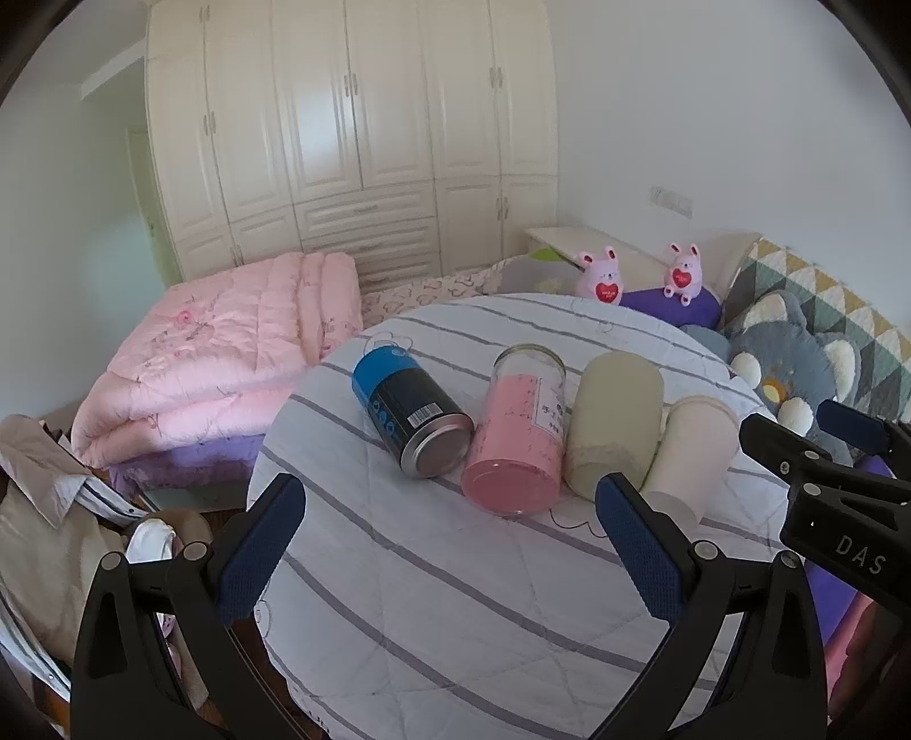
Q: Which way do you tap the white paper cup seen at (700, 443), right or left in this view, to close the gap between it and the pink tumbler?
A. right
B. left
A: B
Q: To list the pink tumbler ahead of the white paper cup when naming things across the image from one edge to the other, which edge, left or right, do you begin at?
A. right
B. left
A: B
